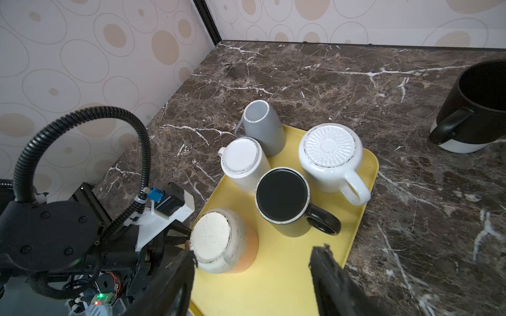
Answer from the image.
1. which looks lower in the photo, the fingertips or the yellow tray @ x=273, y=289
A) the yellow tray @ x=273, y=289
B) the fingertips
A)
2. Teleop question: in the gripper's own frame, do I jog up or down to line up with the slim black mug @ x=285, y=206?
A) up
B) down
B)
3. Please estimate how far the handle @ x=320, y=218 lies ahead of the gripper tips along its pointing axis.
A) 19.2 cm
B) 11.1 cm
B)
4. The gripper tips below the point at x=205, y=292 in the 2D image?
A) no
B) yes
A)
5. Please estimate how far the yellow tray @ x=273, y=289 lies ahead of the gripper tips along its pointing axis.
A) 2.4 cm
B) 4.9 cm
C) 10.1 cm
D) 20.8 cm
C)
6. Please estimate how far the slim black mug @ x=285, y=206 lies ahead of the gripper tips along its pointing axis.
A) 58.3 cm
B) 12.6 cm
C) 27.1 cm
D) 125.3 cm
B)
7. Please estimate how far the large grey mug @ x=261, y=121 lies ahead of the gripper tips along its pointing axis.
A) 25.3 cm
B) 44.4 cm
A)
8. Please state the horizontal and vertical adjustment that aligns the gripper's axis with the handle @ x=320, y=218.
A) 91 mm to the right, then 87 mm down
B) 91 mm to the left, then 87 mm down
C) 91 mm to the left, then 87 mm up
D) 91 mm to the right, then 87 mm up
A)
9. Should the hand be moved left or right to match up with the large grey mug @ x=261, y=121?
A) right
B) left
A)
